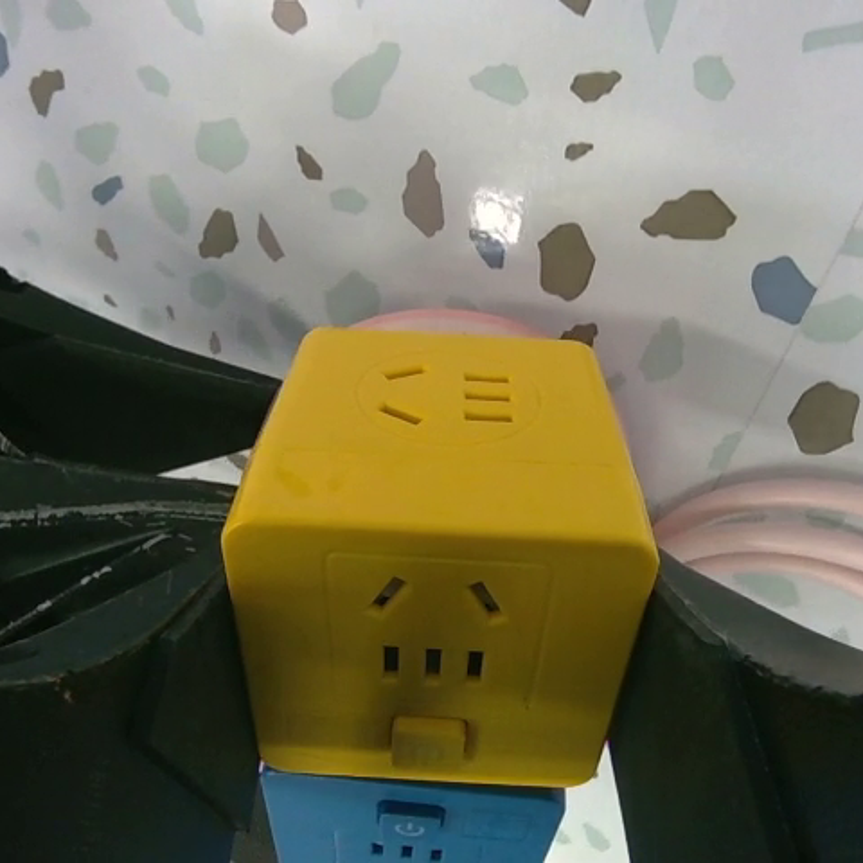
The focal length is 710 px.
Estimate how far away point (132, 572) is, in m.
0.154
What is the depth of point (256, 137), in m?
0.195
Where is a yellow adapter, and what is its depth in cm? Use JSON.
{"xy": [441, 561], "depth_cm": 9.4}
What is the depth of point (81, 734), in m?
0.066
